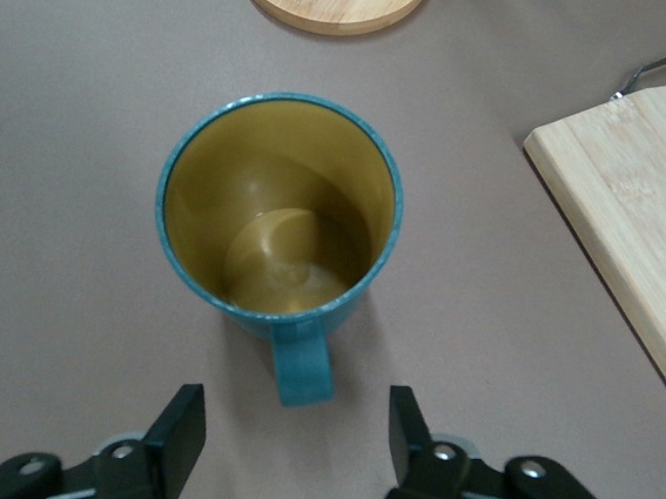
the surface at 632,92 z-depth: 291 millimetres
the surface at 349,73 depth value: 287 millimetres
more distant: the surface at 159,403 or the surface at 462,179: the surface at 462,179
